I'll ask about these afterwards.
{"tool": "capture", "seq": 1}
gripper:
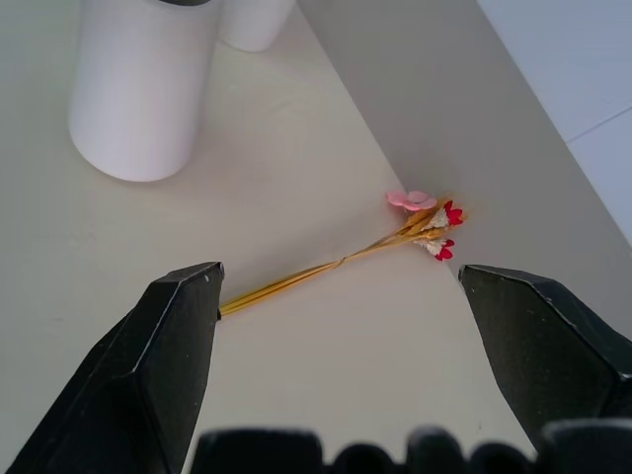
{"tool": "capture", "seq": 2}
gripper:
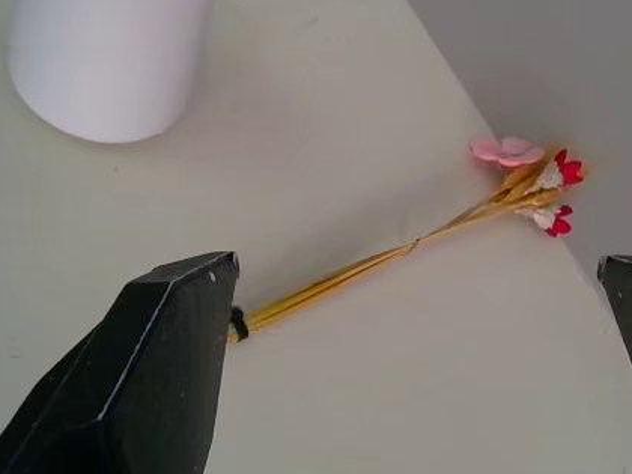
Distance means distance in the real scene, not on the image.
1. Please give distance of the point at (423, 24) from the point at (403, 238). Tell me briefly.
Around 17.9 centimeters.
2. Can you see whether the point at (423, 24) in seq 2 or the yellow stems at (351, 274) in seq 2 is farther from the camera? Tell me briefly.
The point at (423, 24) in seq 2 is deeper.
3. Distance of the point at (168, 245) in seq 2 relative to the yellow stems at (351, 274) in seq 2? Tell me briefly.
Around 9.3 centimeters, point to point.
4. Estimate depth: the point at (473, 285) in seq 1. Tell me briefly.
It's roughly 9.9 centimeters from the lens.
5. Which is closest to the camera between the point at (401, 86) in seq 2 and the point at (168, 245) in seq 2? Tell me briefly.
the point at (168, 245) in seq 2
